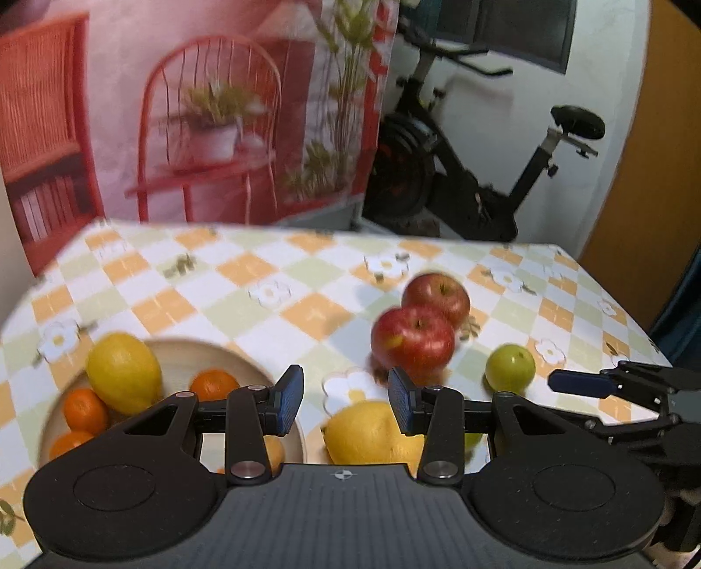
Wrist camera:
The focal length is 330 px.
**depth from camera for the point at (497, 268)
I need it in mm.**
I'd say 445 mm.

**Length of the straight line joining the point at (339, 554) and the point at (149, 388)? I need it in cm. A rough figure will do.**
Estimated: 20 cm.

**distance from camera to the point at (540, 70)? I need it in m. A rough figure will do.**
Maybe 0.93 m.

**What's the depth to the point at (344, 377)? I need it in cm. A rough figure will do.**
It's 26 cm away.

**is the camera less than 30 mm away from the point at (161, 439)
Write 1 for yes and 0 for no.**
0

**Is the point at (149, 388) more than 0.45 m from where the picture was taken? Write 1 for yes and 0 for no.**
0

